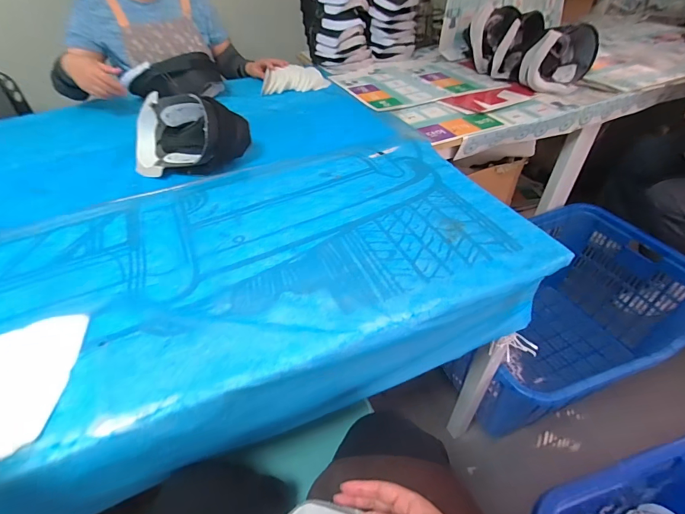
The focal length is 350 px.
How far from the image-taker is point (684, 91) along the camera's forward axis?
1.093 meters

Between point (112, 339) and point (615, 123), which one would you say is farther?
point (615, 123)

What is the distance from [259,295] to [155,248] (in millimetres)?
237

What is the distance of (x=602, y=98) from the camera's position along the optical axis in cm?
97.8

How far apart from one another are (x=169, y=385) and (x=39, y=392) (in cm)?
15.2

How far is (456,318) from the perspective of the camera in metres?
0.514

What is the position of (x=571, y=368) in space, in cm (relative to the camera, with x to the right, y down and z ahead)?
(81.7, 39.9, 126.7)

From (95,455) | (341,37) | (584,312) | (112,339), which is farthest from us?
(584,312)

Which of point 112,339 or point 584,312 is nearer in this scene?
point 112,339

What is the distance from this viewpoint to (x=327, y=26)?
4.175ft

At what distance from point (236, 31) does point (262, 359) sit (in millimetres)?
2258

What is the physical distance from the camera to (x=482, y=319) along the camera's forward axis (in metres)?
0.568

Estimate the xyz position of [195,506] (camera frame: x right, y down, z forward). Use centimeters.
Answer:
(-19.0, 32.4, 45.4)

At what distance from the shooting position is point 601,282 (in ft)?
4.329

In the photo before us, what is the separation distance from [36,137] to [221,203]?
29.07 inches

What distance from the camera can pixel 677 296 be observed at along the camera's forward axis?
1.076m

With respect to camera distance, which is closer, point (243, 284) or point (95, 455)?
point (95, 455)

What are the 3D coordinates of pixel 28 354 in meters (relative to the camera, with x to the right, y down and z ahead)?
(-0.404, 0.125, 0.450)

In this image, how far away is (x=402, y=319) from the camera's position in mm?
470

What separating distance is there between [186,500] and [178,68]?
109.9 centimetres

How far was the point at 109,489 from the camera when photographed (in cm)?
42.2

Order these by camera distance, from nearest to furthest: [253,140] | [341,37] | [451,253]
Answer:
[451,253], [253,140], [341,37]

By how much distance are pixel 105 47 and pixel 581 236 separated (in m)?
1.803
